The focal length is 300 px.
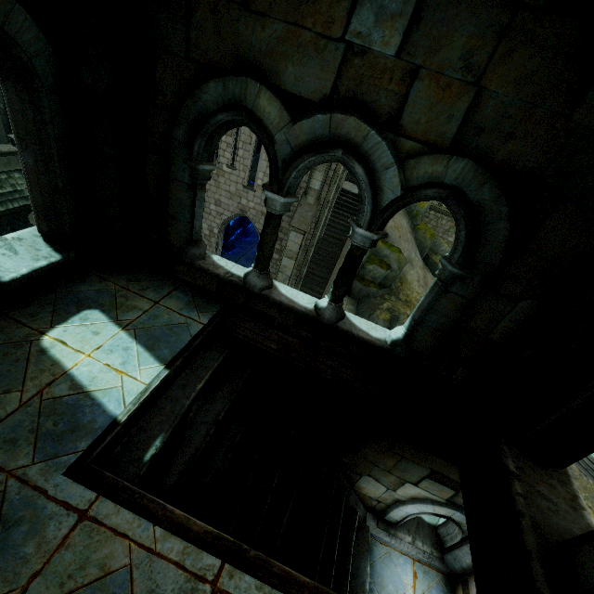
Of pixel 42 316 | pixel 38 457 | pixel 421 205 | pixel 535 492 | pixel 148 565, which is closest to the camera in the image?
pixel 148 565

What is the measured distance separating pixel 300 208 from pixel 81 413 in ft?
44.1

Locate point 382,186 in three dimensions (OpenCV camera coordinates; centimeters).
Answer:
(76, -98, 262)

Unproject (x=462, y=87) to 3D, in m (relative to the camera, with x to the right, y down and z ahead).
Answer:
(1.21, -1.52, 2.16)

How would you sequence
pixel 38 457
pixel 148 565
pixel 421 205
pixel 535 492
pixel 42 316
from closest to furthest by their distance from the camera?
pixel 148 565
pixel 38 457
pixel 535 492
pixel 42 316
pixel 421 205

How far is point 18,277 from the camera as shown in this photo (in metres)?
2.76

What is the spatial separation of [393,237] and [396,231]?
554 millimetres

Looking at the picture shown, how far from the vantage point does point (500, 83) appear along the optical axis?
82.4 inches

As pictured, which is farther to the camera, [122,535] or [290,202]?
[290,202]

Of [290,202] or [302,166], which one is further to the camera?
[290,202]

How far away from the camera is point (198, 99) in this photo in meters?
2.73

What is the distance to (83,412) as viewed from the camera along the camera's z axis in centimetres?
236

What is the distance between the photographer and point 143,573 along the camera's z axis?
69.6 inches

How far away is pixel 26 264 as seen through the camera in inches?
114

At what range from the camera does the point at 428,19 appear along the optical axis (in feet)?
6.70

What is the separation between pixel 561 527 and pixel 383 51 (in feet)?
12.8

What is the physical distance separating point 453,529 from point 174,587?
5.03m

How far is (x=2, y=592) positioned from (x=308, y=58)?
3.90m

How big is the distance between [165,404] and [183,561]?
52.2 inches

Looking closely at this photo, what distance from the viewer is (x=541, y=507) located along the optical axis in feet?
7.93

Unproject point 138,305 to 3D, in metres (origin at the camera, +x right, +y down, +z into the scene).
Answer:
(-1.81, 0.10, 3.39)

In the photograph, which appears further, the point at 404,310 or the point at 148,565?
the point at 404,310

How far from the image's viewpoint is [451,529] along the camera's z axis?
494 cm
